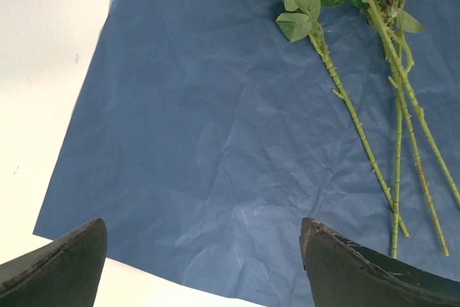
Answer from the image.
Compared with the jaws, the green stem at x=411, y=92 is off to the right.
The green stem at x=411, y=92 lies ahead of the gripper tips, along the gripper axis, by 0.221m.
